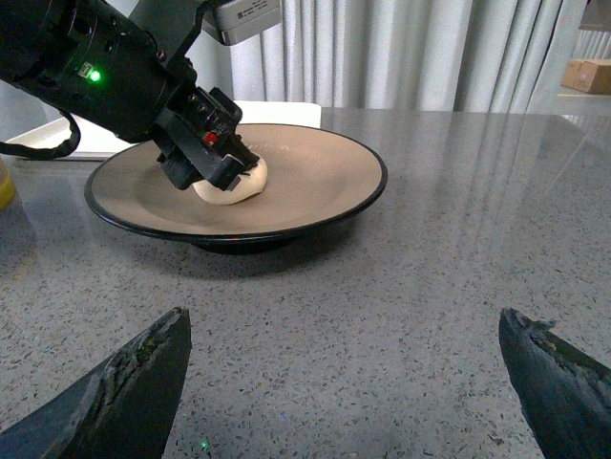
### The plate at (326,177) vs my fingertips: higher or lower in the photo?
Higher

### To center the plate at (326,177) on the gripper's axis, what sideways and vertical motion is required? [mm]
9 mm right and 54 mm down

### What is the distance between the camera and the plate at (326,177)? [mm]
331 mm

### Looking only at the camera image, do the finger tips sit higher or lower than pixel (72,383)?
Higher

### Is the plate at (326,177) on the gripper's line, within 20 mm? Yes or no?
No

